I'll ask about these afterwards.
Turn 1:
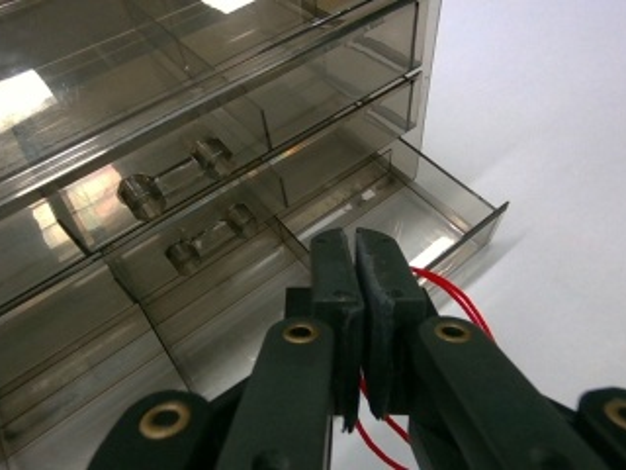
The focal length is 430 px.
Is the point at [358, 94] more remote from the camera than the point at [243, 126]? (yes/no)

yes

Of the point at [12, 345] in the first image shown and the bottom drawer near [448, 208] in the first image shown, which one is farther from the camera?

bottom drawer near [448, 208] in the first image shown

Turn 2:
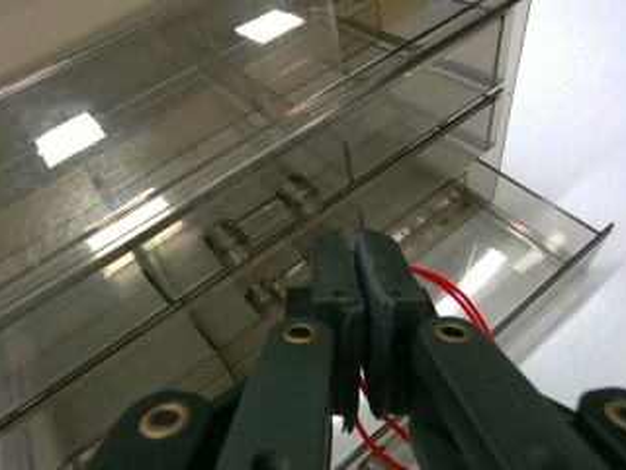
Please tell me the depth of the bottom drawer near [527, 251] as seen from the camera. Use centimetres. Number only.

19.9

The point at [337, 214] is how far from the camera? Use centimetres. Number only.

15.1

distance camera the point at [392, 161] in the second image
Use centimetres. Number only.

15.5

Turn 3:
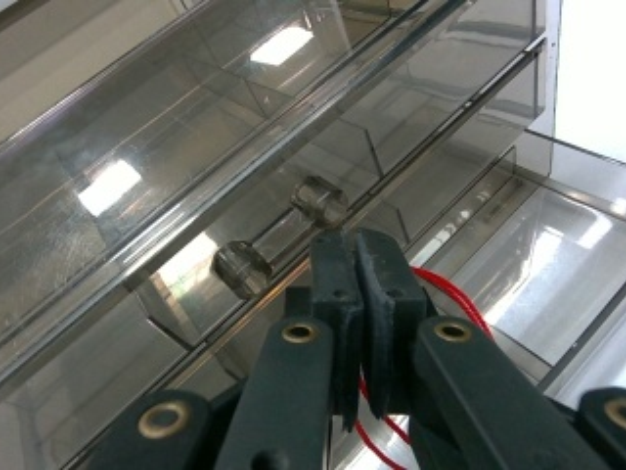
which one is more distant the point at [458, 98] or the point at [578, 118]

point at [578, 118]

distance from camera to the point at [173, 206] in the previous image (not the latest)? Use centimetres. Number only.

10.9

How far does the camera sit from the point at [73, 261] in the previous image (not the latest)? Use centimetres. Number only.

10.3

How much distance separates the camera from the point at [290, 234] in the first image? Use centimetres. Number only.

20.7

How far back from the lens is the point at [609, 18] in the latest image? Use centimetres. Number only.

24.7

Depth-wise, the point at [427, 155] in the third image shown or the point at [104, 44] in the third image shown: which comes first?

point at [427, 155] in the third image shown

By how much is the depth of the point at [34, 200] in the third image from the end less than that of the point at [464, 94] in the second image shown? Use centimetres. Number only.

4.6

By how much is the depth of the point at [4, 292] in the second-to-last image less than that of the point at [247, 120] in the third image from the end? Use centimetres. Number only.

4.1

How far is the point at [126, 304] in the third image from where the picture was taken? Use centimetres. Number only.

9.2

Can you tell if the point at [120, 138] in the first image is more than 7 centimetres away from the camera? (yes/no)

yes

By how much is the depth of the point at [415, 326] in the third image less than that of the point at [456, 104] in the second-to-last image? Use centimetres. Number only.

8.4

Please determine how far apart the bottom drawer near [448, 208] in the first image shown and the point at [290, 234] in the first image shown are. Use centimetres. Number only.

8.1

